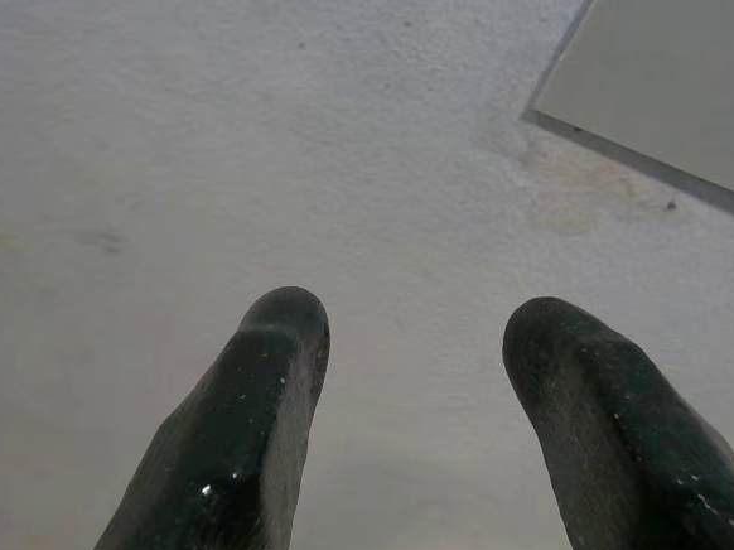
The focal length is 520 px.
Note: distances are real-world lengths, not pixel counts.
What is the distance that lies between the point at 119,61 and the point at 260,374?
0.750 feet

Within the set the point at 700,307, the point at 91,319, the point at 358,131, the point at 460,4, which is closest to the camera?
the point at 460,4

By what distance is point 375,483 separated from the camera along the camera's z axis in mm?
394

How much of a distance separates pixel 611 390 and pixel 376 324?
0.246 m

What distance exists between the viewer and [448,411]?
0.345 meters

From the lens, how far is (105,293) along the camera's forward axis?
1.038 ft

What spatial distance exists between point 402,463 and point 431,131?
24.7 centimetres

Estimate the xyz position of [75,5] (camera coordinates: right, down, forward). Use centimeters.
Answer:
(-12.9, -11.9, 22.8)

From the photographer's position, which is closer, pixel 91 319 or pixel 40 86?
pixel 40 86

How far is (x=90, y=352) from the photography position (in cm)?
34.5

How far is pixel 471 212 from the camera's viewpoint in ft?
0.870

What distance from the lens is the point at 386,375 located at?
0.332m

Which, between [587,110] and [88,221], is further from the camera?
[88,221]

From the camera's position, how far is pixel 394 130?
246 mm

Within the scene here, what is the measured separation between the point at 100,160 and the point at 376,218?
0.480ft

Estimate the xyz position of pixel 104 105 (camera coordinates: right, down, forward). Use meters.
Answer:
(-0.128, -0.083, 0.252)

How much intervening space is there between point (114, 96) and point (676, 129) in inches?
10.44

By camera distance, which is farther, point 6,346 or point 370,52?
point 6,346

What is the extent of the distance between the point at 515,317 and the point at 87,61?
23.7 cm

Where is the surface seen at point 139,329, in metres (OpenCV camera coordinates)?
(-0.144, 0.035, 0.330)

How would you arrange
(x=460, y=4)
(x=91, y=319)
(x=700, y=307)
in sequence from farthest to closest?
1. (x=91, y=319)
2. (x=700, y=307)
3. (x=460, y=4)

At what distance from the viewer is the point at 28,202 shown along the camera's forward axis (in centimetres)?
28.6

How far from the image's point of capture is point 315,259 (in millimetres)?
290
